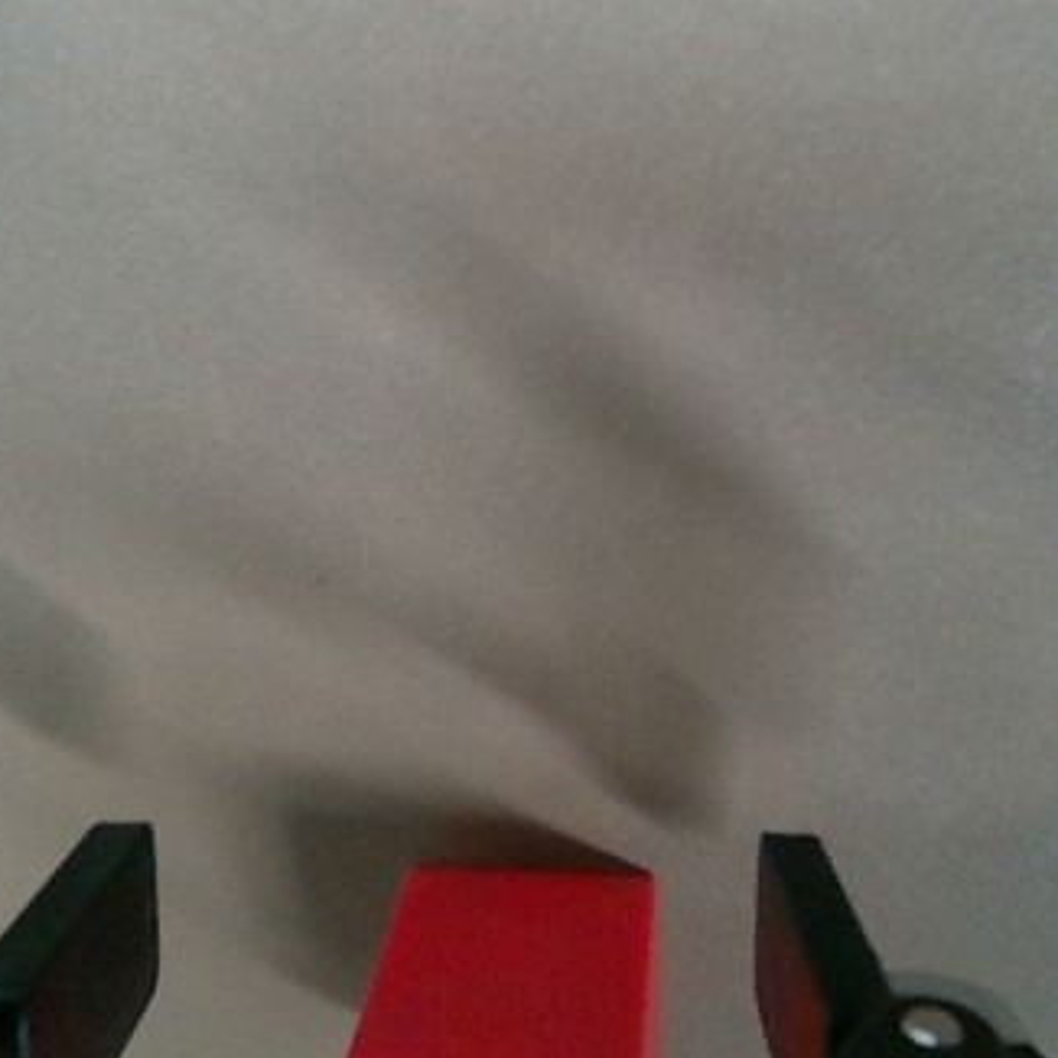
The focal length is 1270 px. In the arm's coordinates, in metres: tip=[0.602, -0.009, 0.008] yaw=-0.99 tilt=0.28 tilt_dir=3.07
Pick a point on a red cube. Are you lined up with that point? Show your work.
Red cube: at (509, 1043)
Going straight down, the gripper lands at: (455, 930)
Error right in the picture ~ 0.013 m
Error up in the picture ~ 0.008 m (measured parallel to the ground, though from here the point appears below the landing spot)
Picture right, in the arm's axes = (cos(yaw), sin(yaw)) = (cos(-0.99), sin(-0.99)) = (0.549, -0.836)
Picture up, in the arm's axes = (-sin(yaw), cos(yaw)) = (0.836, 0.549)
Move = error right * picture right + error up * picture up = 0.013 * (0.549, -0.836) + 0.008 * (0.836, 0.549) = (0.014, -0.006) m
New position = tip + move = (0.602, -0.009) + (0.014, -0.006) = (0.616, -0.015) m
Distance to move = sqrt(0.014**2 + (-0.006)**2) = 0.015 m
Lined up (within 0.02 m)? 0.015 < 0.02, so yes
